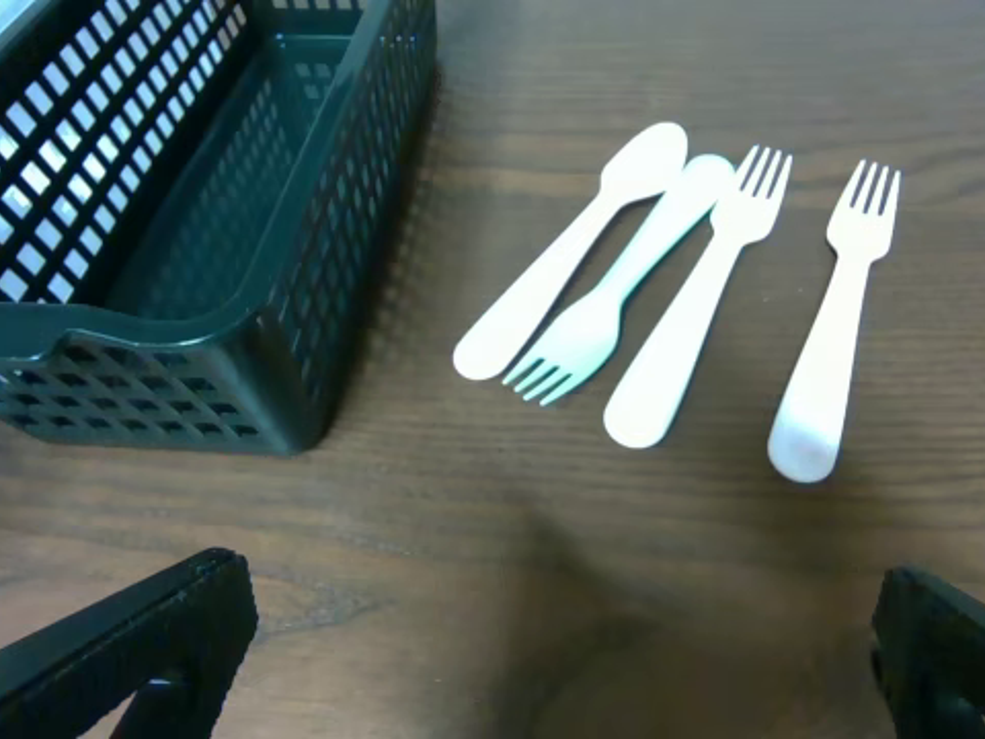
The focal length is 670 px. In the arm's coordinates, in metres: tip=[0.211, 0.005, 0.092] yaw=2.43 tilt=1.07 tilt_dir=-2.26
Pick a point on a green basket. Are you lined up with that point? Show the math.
Green basket: pixel (154, 226)
Spot straight below the gripper: (574, 725)
Gap right in the image ~ -0.180 m
Gap up in the image ~ 0.188 m
Image right, in the arm's axes = (cos(yaw), sin(yaw)) = (cos(2.43), sin(2.43)) = (-0.757, 0.653)
Image up, in the arm's axes = (-sin(yaw), cos(yaw)) = (-0.653, -0.757)
Move = gap right * image right + gap up * image up = -0.180 * (-0.757, 0.653) + 0.188 * (-0.653, -0.757) = (0.013, -0.260) m
Goal = tip + move = (0.211, 0.005) + (0.013, -0.260) = (0.224, -0.255) m
Length of the move = sqrt(0.013**2 + (-0.260)**2) = 0.260 m
Lined up (within 0.02 m)? 0.260 >= 0.02, so no
